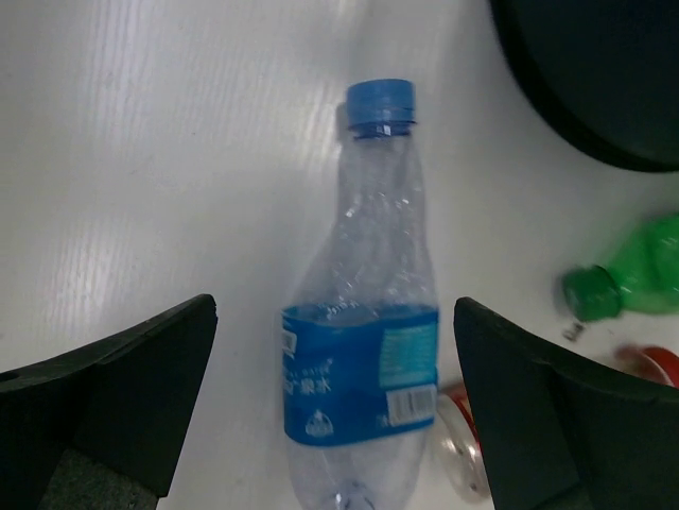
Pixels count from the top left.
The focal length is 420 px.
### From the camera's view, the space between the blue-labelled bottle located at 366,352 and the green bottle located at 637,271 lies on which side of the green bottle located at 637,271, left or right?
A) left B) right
A)

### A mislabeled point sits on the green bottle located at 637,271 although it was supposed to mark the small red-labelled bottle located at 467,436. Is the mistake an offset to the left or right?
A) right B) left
A)

